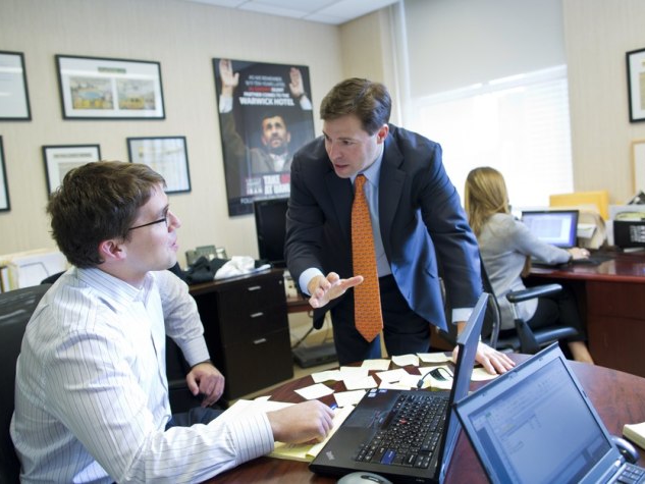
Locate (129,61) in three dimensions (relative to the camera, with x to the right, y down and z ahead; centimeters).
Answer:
(-132, -124, 366)

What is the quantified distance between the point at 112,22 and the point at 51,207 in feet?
9.56

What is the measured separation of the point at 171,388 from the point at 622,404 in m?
1.19

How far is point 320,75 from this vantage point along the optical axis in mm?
4740

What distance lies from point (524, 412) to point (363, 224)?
105 cm

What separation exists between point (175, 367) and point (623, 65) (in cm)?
300

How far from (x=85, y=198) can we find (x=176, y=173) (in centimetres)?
284

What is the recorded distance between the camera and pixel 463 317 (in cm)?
161

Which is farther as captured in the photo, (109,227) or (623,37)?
(623,37)

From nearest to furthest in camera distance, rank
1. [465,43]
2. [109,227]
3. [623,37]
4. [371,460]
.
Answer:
1. [371,460]
2. [109,227]
3. [623,37]
4. [465,43]

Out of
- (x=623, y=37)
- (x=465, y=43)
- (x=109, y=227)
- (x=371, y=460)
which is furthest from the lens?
(x=465, y=43)

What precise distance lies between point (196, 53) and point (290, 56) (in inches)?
34.8

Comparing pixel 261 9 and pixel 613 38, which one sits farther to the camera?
pixel 261 9

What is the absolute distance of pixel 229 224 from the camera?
13.8ft

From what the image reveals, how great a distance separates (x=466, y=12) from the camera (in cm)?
403

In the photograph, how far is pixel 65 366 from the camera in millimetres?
985

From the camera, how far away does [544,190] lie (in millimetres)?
3804

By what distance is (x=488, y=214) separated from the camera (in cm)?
271

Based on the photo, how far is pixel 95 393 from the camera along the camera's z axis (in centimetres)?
97

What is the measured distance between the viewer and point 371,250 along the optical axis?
177 cm

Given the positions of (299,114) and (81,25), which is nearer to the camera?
(81,25)

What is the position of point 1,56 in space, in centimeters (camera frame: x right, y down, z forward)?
(-190, -110, 317)

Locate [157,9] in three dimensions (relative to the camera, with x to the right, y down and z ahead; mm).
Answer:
(-1177, -1658, 3803)
